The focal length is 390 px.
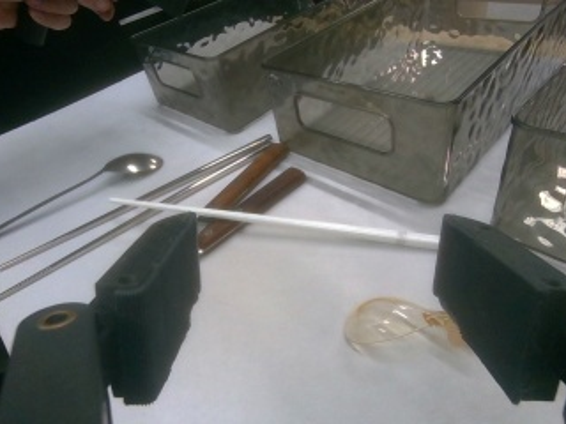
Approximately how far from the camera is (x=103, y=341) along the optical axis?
64 mm

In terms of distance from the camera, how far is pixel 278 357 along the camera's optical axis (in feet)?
0.647

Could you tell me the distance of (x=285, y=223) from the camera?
0.264m

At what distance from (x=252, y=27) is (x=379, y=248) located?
0.404 meters

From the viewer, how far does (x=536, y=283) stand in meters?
0.068

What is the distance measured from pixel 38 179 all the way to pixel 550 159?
41.4cm

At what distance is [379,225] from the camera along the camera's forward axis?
0.255m

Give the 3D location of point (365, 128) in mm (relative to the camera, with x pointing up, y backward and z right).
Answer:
(56, -258, 55)

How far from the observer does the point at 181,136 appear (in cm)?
39.1

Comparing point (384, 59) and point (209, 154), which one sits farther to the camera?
point (384, 59)

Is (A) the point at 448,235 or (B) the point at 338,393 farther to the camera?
(B) the point at 338,393

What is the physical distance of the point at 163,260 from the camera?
0.073m

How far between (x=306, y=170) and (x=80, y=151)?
0.252m

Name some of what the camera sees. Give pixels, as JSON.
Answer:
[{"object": "clear plastic spoon", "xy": [393, 324]}]

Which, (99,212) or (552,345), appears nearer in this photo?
(552,345)

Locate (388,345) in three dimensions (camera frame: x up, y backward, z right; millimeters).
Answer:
(-67, -192, 53)

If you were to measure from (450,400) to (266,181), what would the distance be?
0.197 m

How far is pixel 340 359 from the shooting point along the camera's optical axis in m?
0.191
